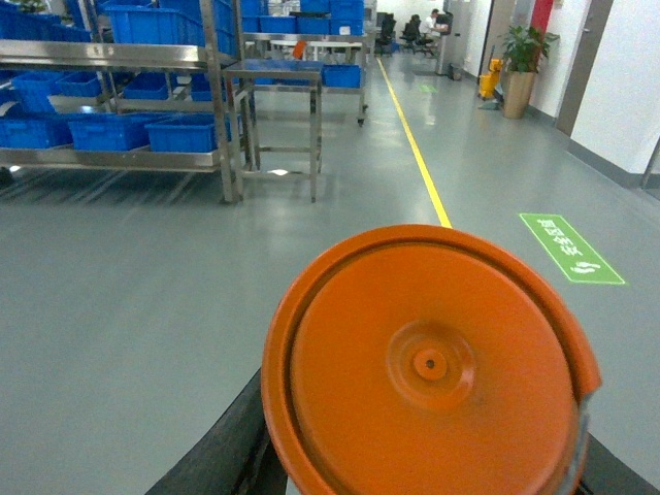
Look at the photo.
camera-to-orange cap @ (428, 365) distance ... 2.6 inches
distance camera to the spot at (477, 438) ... 2.6 inches
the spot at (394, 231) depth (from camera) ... 2.9 inches
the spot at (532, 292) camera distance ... 2.7 inches
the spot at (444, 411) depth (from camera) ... 2.6 inches
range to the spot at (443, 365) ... 2.6 inches
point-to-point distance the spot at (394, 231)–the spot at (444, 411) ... 1.2 inches
